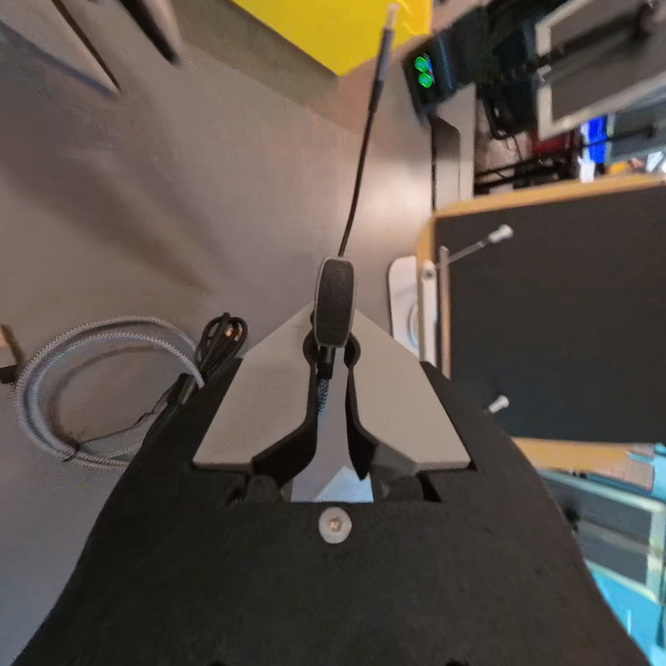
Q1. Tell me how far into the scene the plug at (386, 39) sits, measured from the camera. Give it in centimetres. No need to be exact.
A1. 13 centimetres, roughly.

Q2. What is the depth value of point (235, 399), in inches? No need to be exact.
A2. Close to 3 inches.

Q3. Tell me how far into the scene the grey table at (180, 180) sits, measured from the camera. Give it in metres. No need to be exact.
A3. About 0.22 metres.

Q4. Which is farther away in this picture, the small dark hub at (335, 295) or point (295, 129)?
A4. It would be point (295, 129).

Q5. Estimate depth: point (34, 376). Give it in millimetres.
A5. The camera is 177 millimetres from point (34, 376).

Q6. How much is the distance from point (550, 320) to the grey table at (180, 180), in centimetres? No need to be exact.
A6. My estimate is 39 centimetres.

